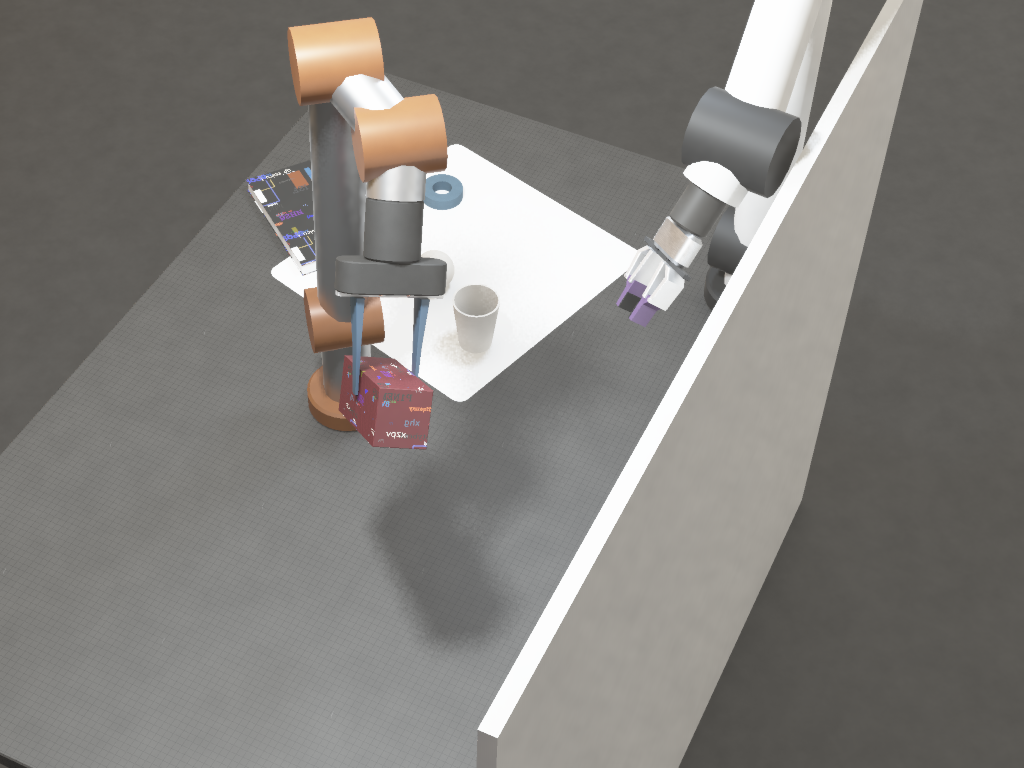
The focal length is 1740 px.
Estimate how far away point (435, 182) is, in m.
2.864
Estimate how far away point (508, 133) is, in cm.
298.6
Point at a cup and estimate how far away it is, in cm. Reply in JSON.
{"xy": [475, 316], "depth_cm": 255.9}
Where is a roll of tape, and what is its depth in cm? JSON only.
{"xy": [446, 198], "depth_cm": 283.8}
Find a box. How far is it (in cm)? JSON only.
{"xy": [386, 403], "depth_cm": 200.7}
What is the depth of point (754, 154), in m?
2.085
